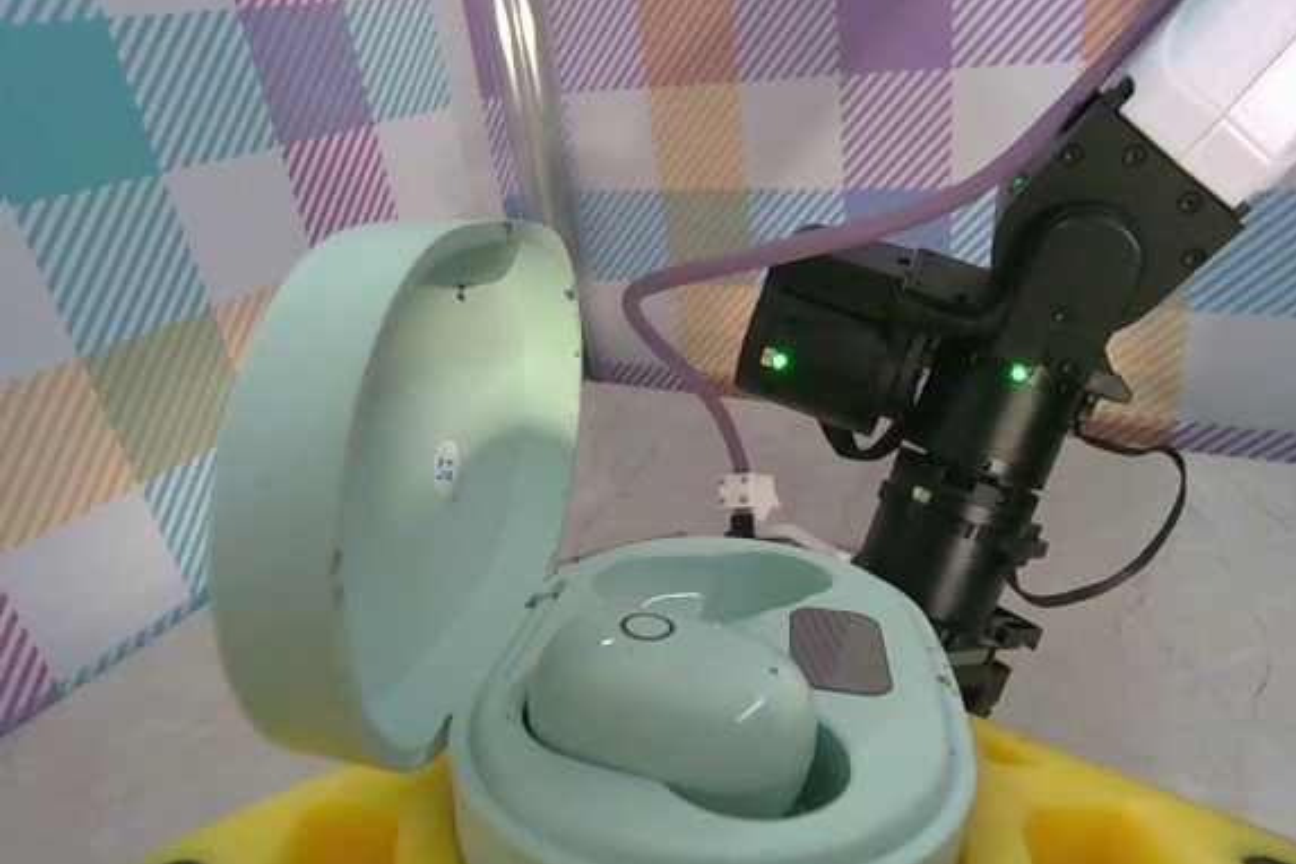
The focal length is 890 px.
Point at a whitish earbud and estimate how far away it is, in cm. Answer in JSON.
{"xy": [670, 700], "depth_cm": 6.9}
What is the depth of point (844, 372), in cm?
32.4
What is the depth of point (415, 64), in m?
0.716
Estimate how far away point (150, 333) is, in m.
0.553
